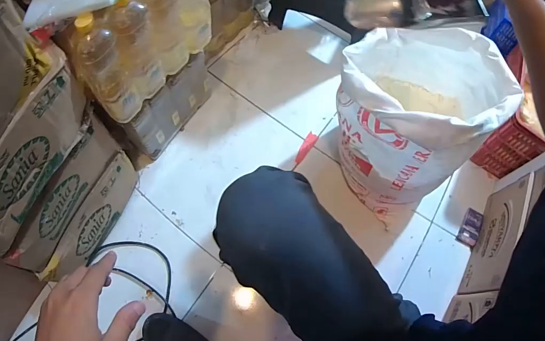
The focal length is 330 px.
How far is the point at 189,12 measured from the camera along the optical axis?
0.559m

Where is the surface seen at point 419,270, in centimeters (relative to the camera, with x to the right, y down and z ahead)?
(37.1, 27.9, 78.3)

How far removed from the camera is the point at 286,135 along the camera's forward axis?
90.9 cm

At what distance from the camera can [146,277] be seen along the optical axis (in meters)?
0.747

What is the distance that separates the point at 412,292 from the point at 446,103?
506mm

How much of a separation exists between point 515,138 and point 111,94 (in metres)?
0.986

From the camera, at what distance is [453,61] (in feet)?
2.165

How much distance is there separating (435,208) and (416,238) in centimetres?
10.9

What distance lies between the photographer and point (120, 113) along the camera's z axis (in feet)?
1.897

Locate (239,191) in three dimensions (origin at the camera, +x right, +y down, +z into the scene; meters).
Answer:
(-0.034, 0.022, 0.343)

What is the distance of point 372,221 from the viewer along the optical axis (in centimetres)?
81.1

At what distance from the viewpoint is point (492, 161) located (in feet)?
2.779

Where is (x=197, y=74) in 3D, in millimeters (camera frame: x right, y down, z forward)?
(-194, -230, 785)

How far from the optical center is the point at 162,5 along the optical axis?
48.8 cm

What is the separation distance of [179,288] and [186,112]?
1.472ft

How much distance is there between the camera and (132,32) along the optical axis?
46.4cm
